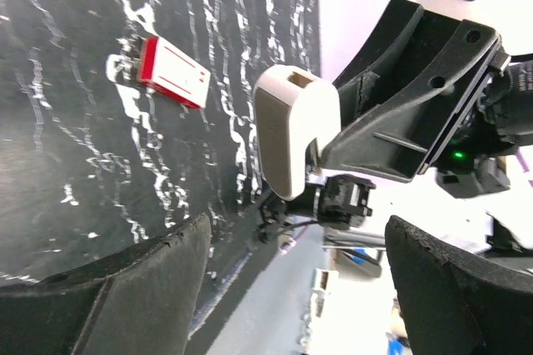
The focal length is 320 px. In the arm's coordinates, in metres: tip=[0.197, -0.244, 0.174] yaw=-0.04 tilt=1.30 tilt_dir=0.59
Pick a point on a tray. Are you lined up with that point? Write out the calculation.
Tray: pixel (293, 133)
Where the gripper would land if lowered vertically: (53, 184)
Offset right in the image ≈ -0.001 m
Offset up in the image ≈ 0.039 m
Image right, in the arm's axes = (cos(yaw), sin(yaw)) = (cos(-0.04), sin(-0.04)) = (0.999, -0.040)
Image up, in the arm's axes = (-sin(yaw), cos(yaw)) = (0.040, 0.999)
Move = offset right × image right + offset up × image up = -0.001 × (0.999, -0.040) + 0.039 × (0.040, 0.999) = (0.001, 0.039) m
Goal = tip + move = (0.197, -0.244) + (0.001, 0.039) = (0.198, -0.205) m
Distance to move = √(0.001² + 0.039²) = 0.039 m
Lined up (within 0.02 m)? 0.039 ≥ 0.02, so no
